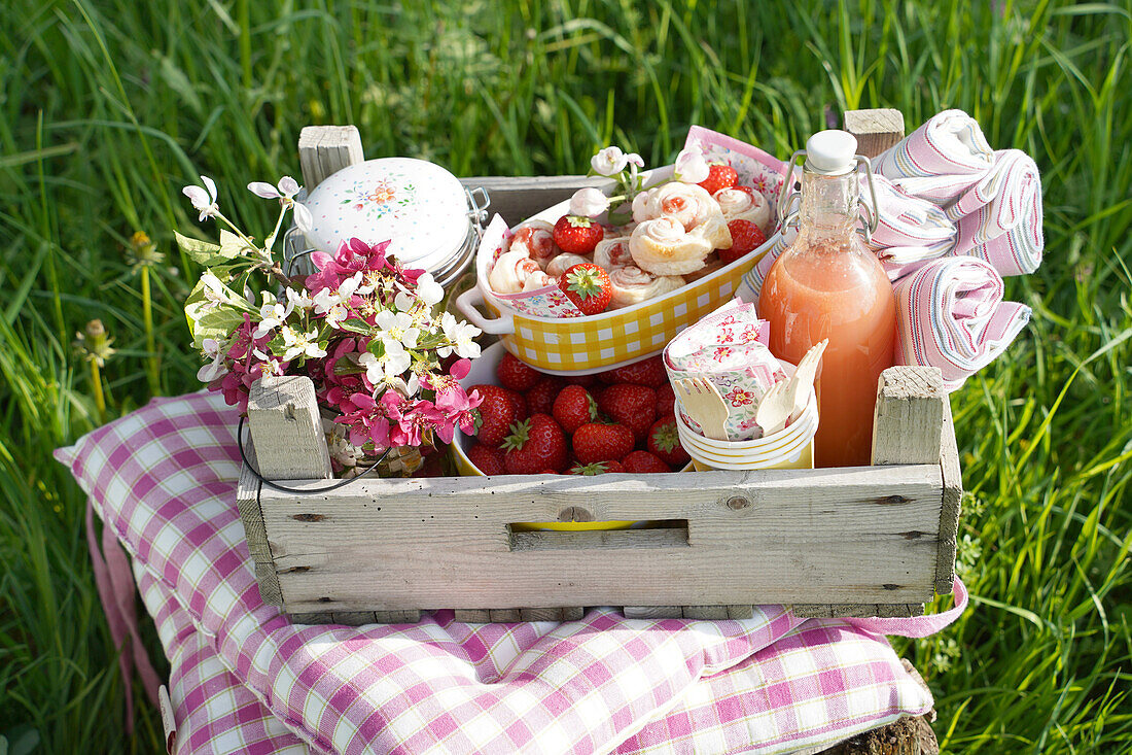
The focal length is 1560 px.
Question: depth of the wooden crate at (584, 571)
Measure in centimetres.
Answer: About 91.2 centimetres from the camera.

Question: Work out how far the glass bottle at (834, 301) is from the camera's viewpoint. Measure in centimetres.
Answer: It's 87.6 centimetres away.

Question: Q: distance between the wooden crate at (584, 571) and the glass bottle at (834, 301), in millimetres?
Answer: approx 213 millimetres

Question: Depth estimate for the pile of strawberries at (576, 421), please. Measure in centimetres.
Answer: Estimated at 96.7 centimetres.

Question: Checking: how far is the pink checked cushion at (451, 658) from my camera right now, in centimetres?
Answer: 90.9 centimetres from the camera.

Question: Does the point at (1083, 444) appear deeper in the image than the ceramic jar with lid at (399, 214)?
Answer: Yes

